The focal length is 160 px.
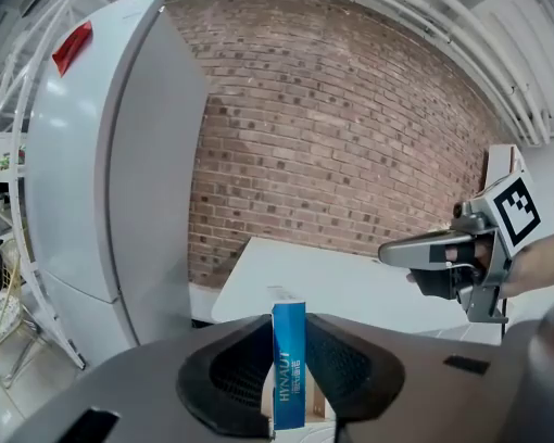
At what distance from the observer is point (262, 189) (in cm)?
88.2

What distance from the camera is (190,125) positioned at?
2.160 feet

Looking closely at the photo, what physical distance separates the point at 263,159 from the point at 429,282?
848 millimetres

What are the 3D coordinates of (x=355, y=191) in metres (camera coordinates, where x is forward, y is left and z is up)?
(0.883, -0.450, 0.179)

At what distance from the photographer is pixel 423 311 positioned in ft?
1.404

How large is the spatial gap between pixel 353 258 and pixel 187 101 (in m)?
1.128

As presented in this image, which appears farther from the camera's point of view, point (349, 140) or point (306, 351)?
point (349, 140)

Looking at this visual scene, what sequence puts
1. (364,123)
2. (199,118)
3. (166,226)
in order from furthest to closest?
(364,123) > (199,118) > (166,226)

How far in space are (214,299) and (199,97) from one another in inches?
46.35

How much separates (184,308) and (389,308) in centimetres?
107.7

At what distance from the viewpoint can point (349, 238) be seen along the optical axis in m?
0.940

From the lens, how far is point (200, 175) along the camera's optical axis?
867mm

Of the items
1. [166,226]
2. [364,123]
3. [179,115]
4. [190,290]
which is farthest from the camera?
[190,290]

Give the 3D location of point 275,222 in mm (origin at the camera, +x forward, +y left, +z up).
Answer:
(919, 10, -3)

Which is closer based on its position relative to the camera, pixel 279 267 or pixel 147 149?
pixel 147 149

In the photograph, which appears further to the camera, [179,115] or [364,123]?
[364,123]

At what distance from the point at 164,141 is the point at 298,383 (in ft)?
2.372

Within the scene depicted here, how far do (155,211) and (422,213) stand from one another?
150.8cm

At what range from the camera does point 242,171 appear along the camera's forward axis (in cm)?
86.3

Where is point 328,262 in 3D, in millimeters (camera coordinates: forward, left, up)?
(769, -254, -201)

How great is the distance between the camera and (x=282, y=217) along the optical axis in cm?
91.4

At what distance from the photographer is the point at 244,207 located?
904 millimetres

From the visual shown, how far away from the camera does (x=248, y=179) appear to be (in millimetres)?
872
